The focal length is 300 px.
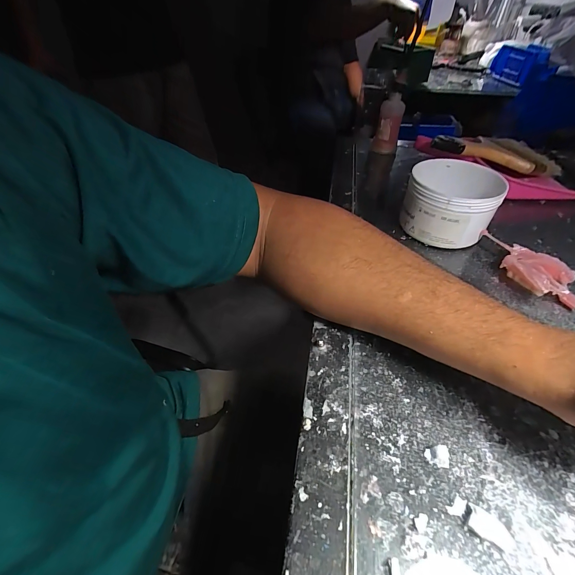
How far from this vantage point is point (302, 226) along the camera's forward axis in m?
0.24

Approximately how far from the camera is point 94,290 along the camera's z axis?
0.679 feet

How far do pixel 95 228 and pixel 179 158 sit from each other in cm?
7.7

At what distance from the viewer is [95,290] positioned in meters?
0.21

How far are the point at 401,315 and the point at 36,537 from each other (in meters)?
0.24

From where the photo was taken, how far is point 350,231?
0.765ft

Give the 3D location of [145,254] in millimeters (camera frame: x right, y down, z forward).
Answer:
(-97, -23, 209)

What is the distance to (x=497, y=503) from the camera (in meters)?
0.17

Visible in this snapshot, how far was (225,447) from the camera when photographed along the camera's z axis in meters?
0.40

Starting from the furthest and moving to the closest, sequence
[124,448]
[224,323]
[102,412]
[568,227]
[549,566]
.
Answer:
[224,323], [568,227], [124,448], [102,412], [549,566]

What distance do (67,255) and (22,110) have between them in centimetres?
7.1

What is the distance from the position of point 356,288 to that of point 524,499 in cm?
15.0

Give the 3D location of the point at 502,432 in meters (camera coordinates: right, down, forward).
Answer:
(0.137, 0.092, 0.194)

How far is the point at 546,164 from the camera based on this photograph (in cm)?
42.9

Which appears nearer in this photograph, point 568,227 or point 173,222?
point 173,222

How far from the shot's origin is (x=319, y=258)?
224 millimetres

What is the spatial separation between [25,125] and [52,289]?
0.08 m

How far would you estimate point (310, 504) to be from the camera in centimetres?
17.0

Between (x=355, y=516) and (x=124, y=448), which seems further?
(x=124, y=448)

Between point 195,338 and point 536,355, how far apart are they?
92.2 cm

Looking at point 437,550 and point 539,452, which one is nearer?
point 437,550

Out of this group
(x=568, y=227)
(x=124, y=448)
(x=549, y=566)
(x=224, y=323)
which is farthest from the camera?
(x=224, y=323)

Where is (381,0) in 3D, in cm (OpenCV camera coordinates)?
(28.3, -86.5, 91.1)
